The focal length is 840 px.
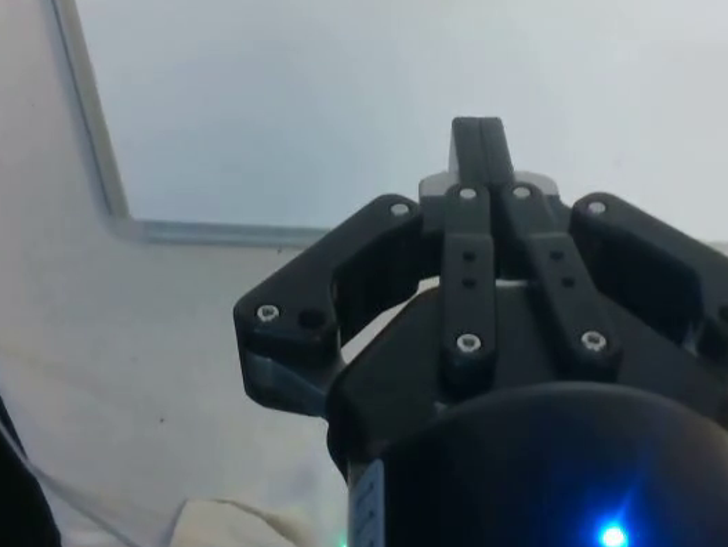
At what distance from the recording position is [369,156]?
48.3 centimetres

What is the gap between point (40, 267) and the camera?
1.875 ft

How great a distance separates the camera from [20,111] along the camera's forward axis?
1.602ft

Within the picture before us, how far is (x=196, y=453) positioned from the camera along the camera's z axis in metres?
0.702

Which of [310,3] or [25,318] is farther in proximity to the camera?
[25,318]

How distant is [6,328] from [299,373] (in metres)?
0.516

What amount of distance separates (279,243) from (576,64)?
8.36 inches

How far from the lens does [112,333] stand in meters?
0.610

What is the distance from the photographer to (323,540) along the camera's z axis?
74.8cm

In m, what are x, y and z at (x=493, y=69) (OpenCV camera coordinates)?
(0.068, -0.106, 0.439)

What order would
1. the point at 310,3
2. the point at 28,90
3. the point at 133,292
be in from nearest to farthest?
the point at 310,3 → the point at 28,90 → the point at 133,292

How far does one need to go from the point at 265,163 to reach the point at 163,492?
0.379 m

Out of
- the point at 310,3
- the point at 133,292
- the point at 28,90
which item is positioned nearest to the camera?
the point at 310,3

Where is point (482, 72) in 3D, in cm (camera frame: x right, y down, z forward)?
(6.2, -10.5, 44.0)

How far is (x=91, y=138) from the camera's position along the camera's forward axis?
0.492 metres

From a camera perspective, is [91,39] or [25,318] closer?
[91,39]

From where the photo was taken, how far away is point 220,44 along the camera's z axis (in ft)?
1.454

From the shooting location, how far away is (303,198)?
508mm

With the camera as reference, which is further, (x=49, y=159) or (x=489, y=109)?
(x=49, y=159)

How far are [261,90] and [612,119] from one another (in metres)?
0.190

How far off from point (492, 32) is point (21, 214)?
317 millimetres

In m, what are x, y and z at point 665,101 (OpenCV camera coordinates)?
(0.158, -0.090, 0.443)

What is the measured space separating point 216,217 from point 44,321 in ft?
0.568
